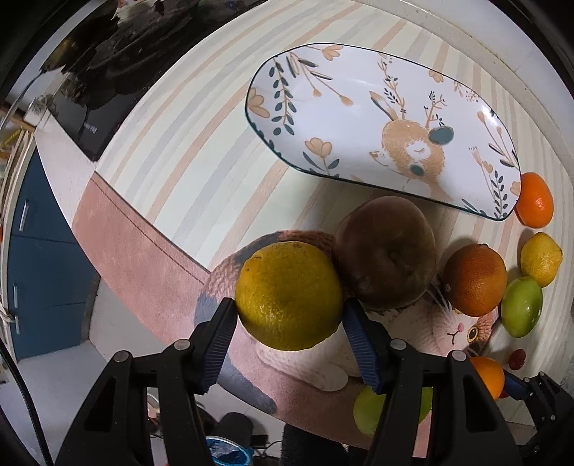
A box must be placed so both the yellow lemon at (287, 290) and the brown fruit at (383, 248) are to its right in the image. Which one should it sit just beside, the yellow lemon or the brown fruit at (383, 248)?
The yellow lemon

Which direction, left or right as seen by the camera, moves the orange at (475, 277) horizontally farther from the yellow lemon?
Right

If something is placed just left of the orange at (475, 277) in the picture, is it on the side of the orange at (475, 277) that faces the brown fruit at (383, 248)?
Yes

